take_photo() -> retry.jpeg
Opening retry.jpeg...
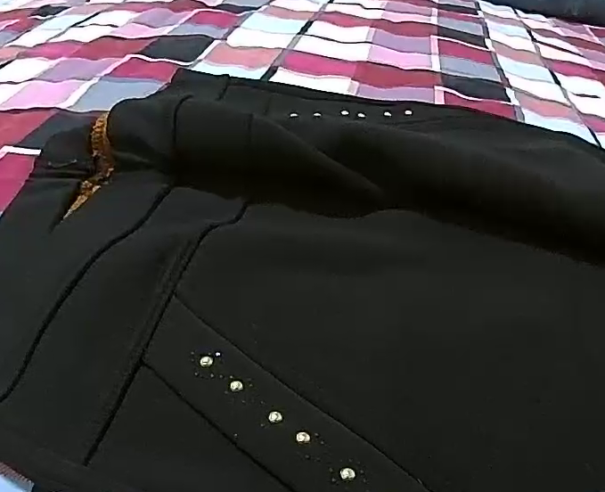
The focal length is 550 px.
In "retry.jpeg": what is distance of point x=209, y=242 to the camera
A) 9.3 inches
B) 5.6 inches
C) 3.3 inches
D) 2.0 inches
A) 9.3 inches
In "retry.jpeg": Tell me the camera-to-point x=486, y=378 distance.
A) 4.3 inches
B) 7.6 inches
B) 7.6 inches
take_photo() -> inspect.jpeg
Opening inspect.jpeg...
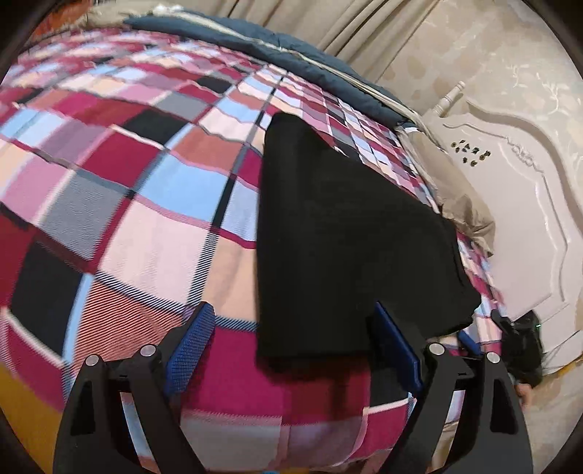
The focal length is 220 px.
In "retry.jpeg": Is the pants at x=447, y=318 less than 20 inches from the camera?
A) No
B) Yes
B) Yes
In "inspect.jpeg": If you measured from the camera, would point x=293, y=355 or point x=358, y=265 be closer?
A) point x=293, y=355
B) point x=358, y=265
A) point x=293, y=355
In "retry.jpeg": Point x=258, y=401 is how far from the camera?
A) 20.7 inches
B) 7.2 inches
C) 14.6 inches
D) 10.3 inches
B) 7.2 inches
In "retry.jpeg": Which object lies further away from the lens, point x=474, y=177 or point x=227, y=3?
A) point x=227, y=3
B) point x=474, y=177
A) point x=227, y=3
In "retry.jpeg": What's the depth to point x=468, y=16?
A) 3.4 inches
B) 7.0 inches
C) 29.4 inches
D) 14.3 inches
C) 29.4 inches
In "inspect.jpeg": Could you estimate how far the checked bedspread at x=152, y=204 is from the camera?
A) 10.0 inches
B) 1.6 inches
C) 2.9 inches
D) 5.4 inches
D) 5.4 inches
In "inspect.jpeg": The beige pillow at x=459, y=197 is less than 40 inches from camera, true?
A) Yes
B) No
A) Yes
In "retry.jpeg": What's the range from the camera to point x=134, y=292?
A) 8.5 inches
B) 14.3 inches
A) 8.5 inches
